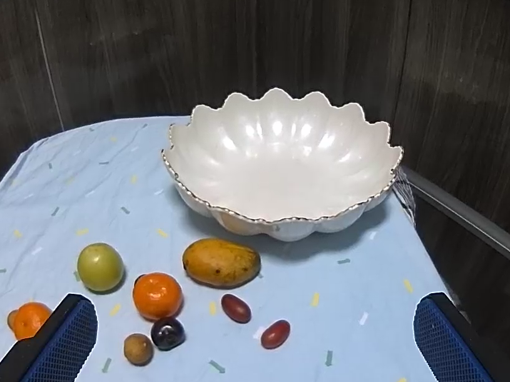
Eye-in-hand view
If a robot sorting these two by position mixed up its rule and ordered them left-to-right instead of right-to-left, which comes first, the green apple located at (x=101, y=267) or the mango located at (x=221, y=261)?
the green apple

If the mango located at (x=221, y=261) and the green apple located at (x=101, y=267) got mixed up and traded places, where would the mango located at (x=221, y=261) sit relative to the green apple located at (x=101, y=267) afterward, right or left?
left

